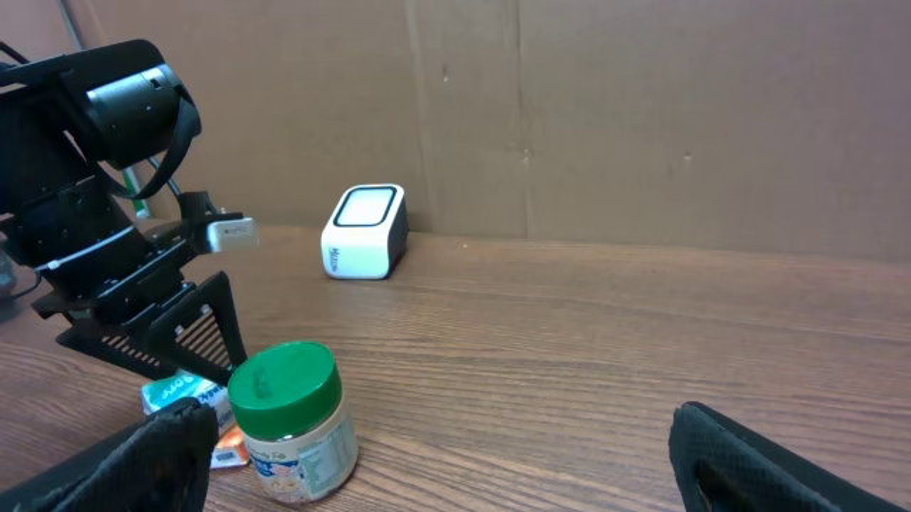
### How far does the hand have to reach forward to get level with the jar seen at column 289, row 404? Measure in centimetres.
12.8 centimetres or so.

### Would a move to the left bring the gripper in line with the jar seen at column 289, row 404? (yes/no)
Yes.

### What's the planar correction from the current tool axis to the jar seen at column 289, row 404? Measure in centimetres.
It's 9.2 centimetres to the left and 11.4 centimetres down in the gripper's frame.

